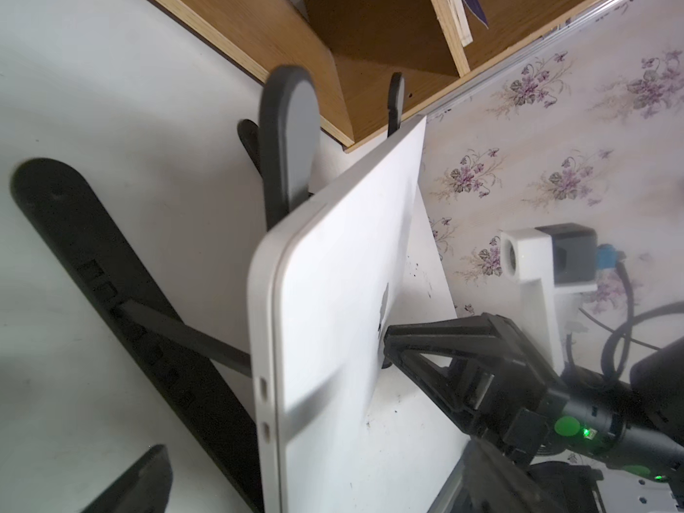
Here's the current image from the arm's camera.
In this wrist-cam shot, is the black folding stand @ x=102, y=297 right of the fingers? Answer: nope
Depth estimate for the black folding stand @ x=102, y=297, please. In millimetres, please. Answer: 150 mm
in gripper-cam coordinates, is the black folding stand @ x=102, y=297 an up move or a down move? Answer: up
